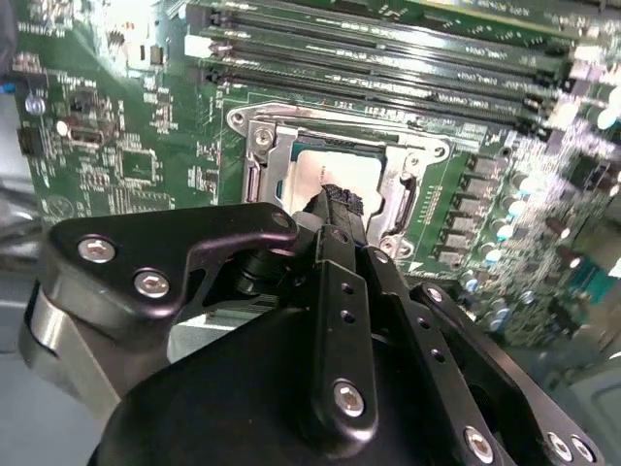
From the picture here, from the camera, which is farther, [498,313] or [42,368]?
[498,313]

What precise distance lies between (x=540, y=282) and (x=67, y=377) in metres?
0.234

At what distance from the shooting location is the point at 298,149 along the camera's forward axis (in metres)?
0.173

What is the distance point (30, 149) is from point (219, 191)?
3.39 inches

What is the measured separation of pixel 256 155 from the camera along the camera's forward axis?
17.7cm

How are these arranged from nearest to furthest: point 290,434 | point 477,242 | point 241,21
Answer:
point 290,434 → point 241,21 → point 477,242

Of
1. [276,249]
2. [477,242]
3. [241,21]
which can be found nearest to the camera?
[276,249]

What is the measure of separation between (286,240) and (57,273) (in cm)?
5.7

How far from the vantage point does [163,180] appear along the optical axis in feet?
0.608

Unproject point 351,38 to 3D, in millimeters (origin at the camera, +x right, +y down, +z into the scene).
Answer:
(17, -77, 153)

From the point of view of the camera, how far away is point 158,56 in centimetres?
15.7

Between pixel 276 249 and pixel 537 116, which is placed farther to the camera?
pixel 537 116

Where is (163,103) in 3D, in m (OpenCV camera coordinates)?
(-0.063, -0.056, 0.167)

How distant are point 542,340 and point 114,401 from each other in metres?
0.263

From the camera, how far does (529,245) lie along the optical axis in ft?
0.683

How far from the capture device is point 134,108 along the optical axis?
168mm

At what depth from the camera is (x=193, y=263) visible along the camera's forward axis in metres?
0.084

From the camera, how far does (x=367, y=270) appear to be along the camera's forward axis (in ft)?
0.388

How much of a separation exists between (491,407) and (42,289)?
10.2cm

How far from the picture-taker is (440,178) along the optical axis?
7.36 inches

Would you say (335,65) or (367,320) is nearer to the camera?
(367,320)

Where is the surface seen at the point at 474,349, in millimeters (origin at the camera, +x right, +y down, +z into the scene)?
(44, 31, 101)

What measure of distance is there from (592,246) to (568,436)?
0.150 metres
